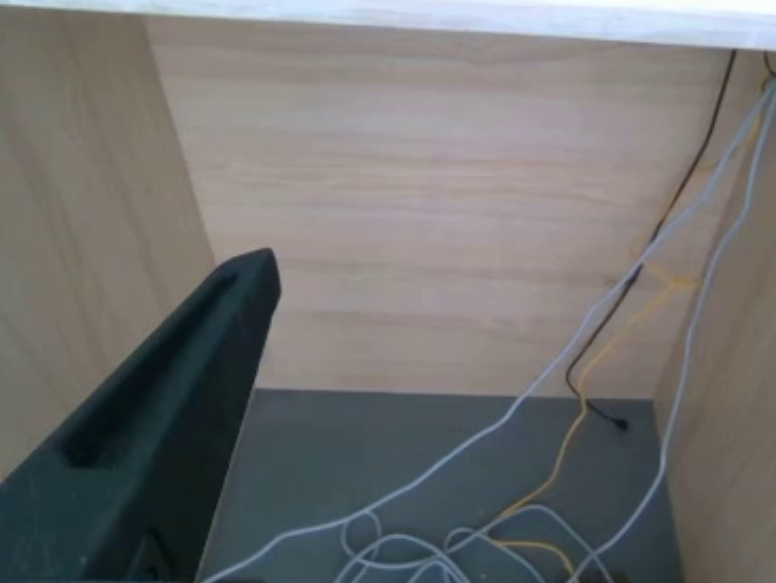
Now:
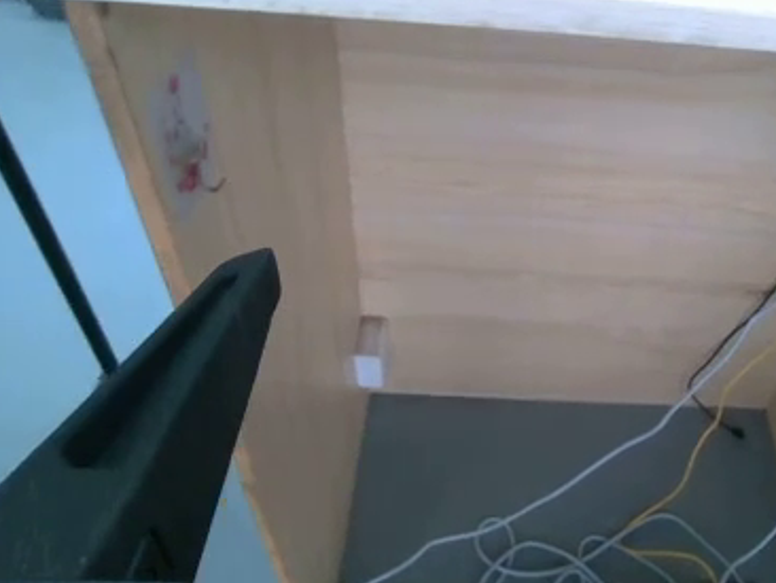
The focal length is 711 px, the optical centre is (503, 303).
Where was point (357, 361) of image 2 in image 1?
hidden
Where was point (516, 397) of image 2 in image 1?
[399, 390]
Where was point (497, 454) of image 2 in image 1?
[373, 447]
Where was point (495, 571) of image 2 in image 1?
[356, 563]
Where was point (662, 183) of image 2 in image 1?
[496, 172]
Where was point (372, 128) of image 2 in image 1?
[196, 121]
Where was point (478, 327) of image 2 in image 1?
[345, 320]
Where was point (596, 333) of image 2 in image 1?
[465, 325]
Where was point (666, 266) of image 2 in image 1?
[519, 256]
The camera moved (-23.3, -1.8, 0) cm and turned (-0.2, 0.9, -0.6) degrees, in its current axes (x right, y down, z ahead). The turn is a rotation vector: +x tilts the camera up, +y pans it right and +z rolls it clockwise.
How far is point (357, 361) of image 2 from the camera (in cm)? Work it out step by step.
In image 1: hidden, so can't triangulate
Depth by eye ~ 105.8 cm
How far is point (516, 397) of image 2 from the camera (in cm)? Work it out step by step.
In image 1: (399, 390)
Lens distortion: small
Without the rotation = (399, 390) rotated by (0.2, -0.9, 0.6) degrees = (387, 387)
Parallax in x = 387 - 516 = -129 px
Pixels from centre = 387 - 503 = -116 px
Depth = (focal length * move right - pixels from centre * move ahead) / parallax = (711 * (-23.3) - (-116) * 0) / (-129) = (-16566.3 - 0) / (-129) = -16566.3 / (-129) = 128.4 cm
